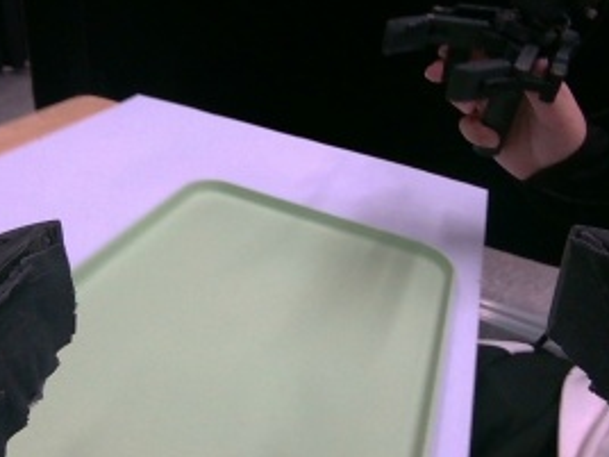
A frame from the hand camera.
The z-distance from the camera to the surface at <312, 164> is 60.3 centimetres.
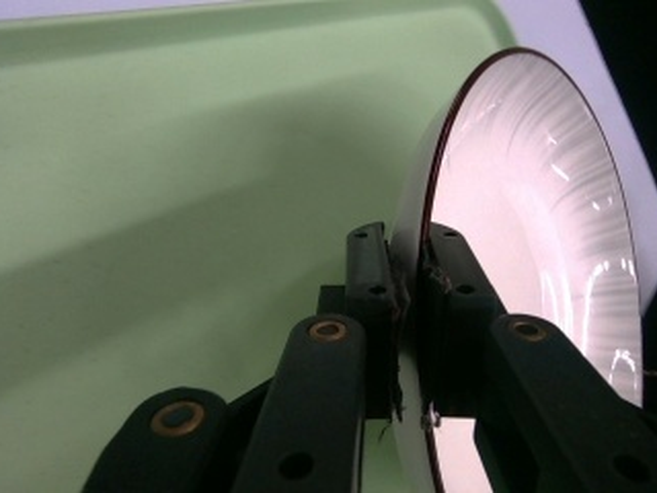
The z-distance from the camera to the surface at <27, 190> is 13.6 centimetres.
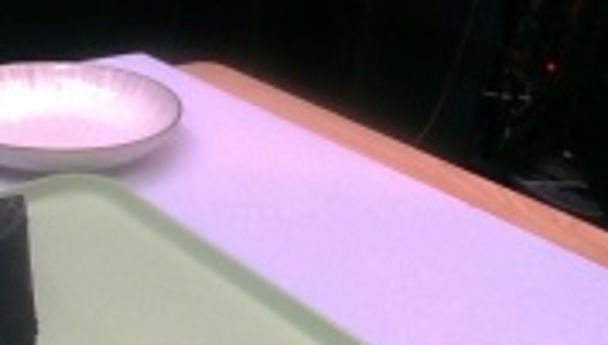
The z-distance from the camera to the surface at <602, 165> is 237.9 centimetres.
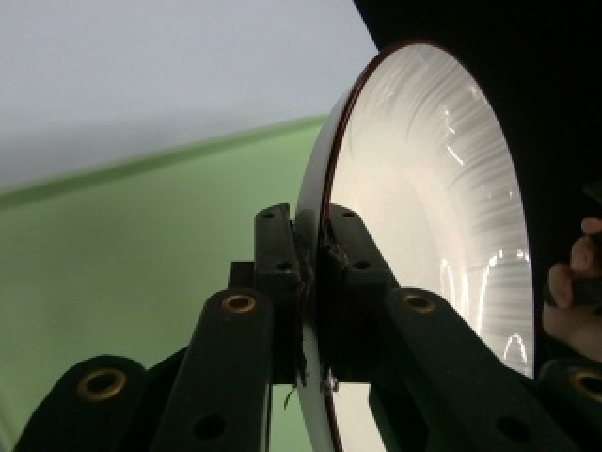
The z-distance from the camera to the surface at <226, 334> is 6.5 centimetres.
